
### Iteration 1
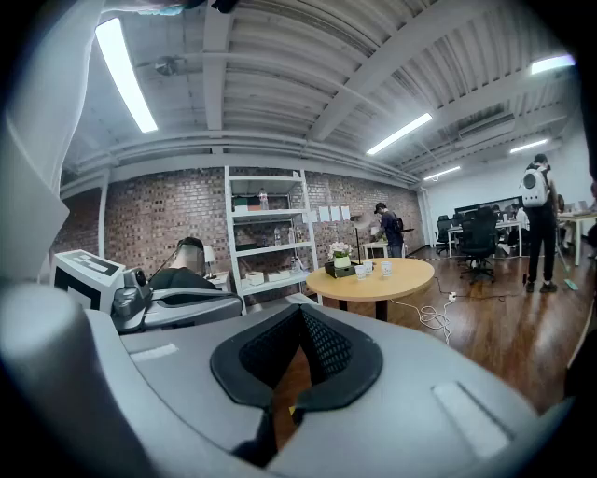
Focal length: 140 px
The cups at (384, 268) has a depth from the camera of 3 feet.
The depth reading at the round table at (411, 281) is 2 feet.
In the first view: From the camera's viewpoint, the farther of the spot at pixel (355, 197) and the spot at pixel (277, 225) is the spot at pixel (355, 197).

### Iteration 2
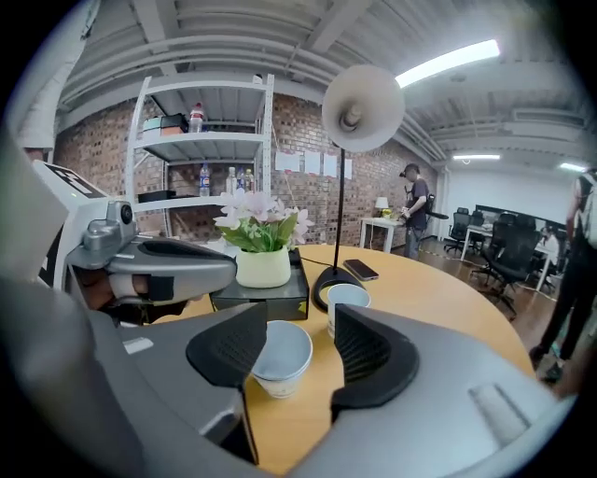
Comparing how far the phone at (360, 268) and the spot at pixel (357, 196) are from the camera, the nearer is the phone at (360, 268).
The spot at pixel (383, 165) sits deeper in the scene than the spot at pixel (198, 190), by 3 feet.
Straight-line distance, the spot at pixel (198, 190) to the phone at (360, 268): 5 feet.

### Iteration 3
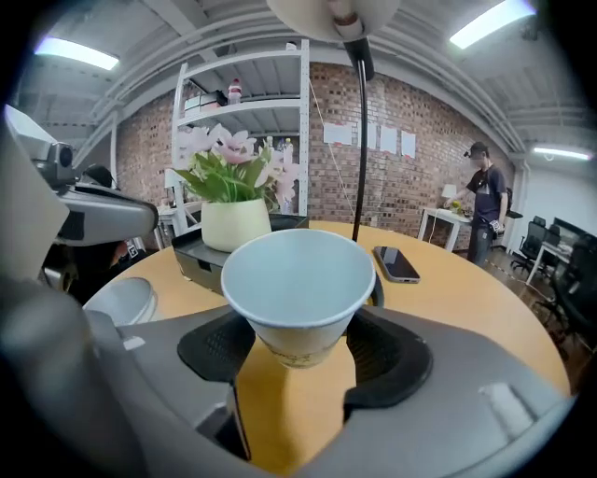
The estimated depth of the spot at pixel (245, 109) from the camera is 2 feet.
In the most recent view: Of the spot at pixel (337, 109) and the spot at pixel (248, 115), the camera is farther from the spot at pixel (337, 109).
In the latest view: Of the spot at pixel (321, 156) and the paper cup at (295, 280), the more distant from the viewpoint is the spot at pixel (321, 156).
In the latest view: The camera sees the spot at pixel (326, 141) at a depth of 4 feet.
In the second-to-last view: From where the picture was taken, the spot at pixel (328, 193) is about 6 feet away.
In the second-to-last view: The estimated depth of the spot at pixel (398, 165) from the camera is 8 feet.
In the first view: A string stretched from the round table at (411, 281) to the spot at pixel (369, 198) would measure 10 feet.
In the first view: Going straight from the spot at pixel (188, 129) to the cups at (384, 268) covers 9 feet.
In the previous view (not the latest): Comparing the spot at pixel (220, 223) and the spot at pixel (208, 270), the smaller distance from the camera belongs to the spot at pixel (208, 270).
